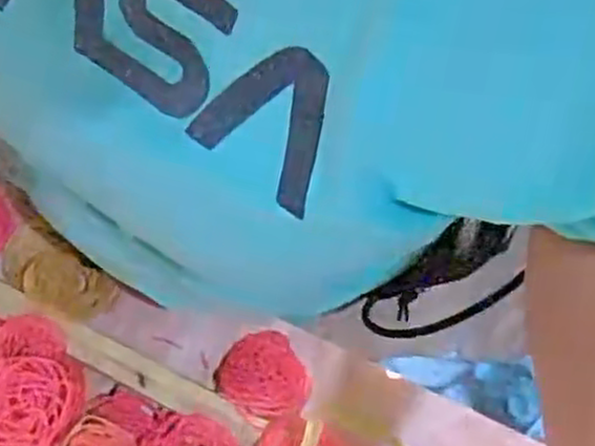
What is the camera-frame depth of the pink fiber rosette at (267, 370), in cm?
52.2
